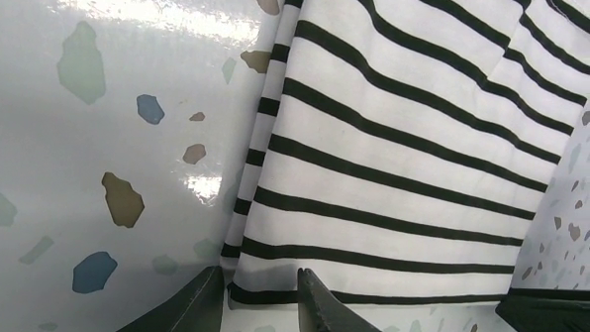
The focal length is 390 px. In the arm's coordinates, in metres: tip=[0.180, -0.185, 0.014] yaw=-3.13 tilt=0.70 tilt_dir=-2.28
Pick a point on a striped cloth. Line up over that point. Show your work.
Striped cloth: pixel (424, 99)
Where the gripper would land: (258, 275)
Error right in the picture ~ 0.084 m
Error up in the picture ~ 0.063 m
Picture right, in the arm's axes = (cos(yaw), sin(yaw)) = (cos(-3.13), sin(-3.13)) = (-1.000, -0.012)
Picture up, in the arm's axes = (-sin(yaw), cos(yaw)) = (0.012, -1.000)
Move = error right * picture right + error up * picture up = 0.084 * (-1.000, -0.012) + 0.063 * (0.012, -1.000) = (-0.083, -0.064) m
Target = tip + move = (0.180, -0.185) + (-0.083, -0.064) = (0.097, -0.249) m
Distance to move = sqrt((-0.083)**2 + (-0.064)**2) = 0.105 m
Lined up to begin with (within 0.02 m)? 0.105 >= 0.02, so no
